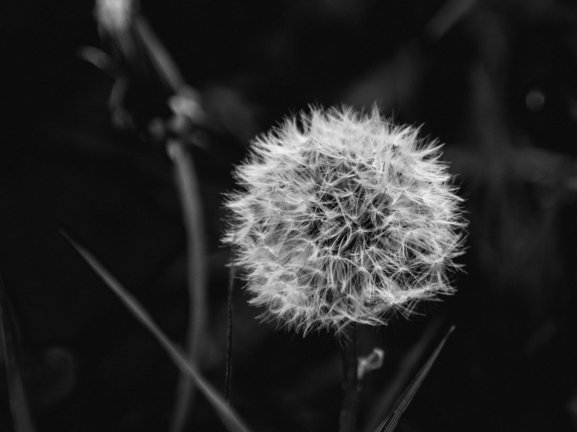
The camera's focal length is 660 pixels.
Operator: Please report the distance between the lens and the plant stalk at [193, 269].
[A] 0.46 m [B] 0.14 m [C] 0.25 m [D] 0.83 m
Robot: [B] 0.14 m
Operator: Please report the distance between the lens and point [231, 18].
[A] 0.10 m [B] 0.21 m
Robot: [B] 0.21 m
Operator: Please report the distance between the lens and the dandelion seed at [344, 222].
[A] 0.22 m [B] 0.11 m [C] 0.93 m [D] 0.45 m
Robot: [B] 0.11 m
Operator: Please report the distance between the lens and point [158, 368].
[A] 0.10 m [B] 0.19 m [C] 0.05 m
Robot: [B] 0.19 m
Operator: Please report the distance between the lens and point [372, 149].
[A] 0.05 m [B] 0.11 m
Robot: [B] 0.11 m
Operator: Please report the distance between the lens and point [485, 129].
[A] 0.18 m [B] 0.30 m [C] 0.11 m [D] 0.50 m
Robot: [A] 0.18 m
